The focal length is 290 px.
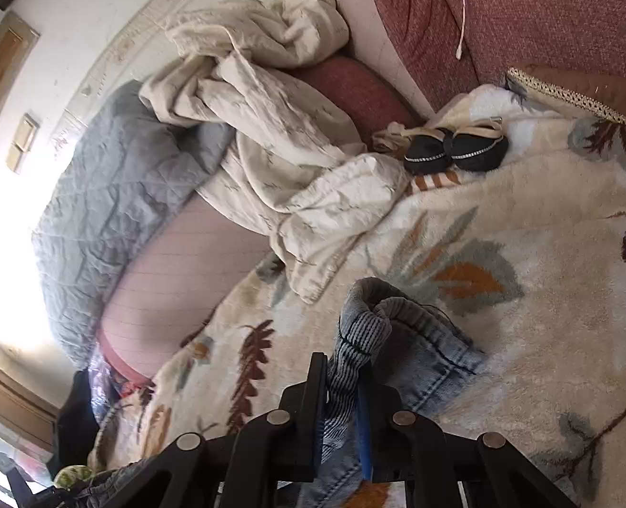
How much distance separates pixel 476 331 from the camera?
6.45 inches

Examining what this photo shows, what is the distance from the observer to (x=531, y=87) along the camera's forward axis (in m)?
0.230

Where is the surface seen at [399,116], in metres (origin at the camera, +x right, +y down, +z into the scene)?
(0.125, -0.212, 0.397)

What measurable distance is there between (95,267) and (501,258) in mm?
588

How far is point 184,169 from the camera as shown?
38.2cm

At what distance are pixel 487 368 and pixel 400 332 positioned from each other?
2.81 inches

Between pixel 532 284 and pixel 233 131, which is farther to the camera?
pixel 233 131

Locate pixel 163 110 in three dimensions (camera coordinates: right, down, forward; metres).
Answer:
(-0.228, -0.222, 0.362)

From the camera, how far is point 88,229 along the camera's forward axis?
399 millimetres

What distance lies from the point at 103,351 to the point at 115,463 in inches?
10.90

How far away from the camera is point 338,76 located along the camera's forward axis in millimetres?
392

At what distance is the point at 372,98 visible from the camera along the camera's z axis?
1.279 feet

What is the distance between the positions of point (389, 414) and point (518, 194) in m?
0.207

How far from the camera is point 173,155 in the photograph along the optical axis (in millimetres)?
382

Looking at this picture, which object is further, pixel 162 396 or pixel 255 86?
pixel 162 396

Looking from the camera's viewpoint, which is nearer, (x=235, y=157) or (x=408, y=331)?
(x=408, y=331)

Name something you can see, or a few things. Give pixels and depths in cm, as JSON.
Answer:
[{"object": "pants", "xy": [399, 329], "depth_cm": 13.2}, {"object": "blanket", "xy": [546, 281], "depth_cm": 14.2}, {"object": "crumpled cream sheet", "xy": [284, 148], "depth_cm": 33.9}, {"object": "black bra", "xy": [451, 151], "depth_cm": 24.7}]

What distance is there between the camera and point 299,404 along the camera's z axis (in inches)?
3.33
